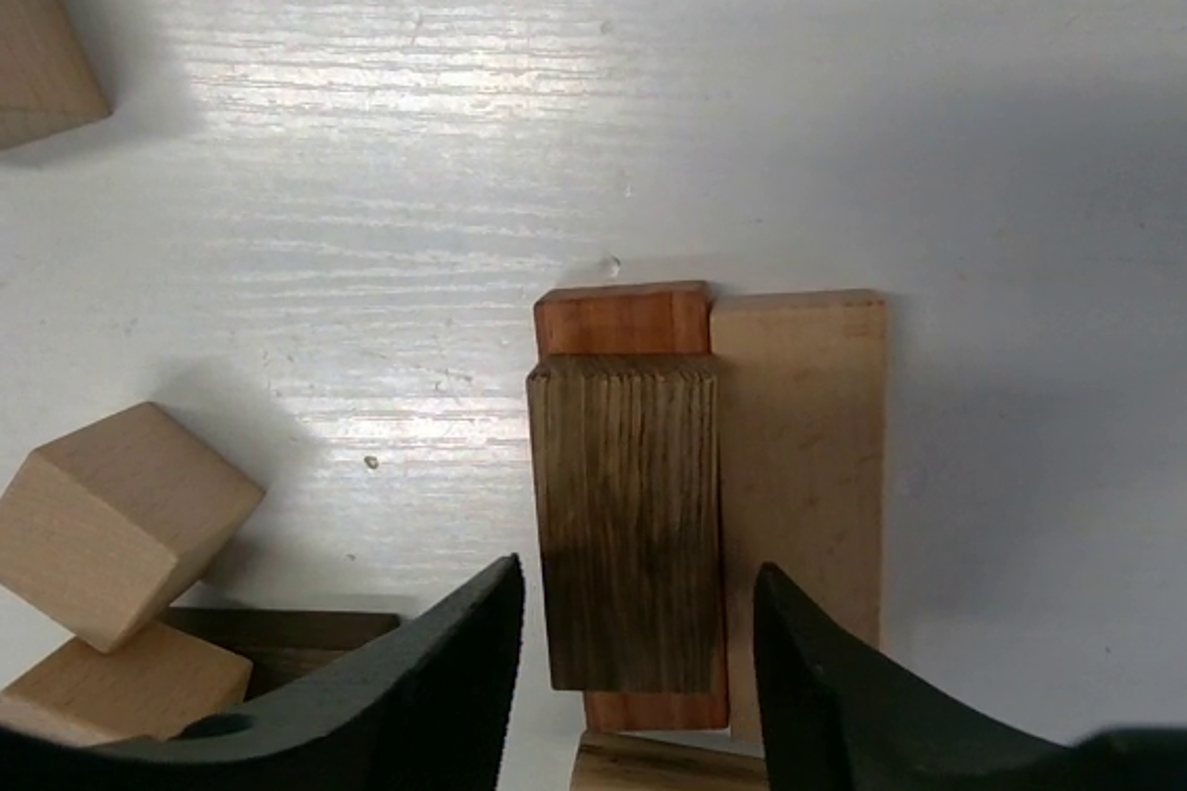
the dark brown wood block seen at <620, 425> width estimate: 2.9 centimeters.
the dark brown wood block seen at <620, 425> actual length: 5.8 centimeters.
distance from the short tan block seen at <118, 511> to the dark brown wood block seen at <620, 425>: 9.1 centimeters.
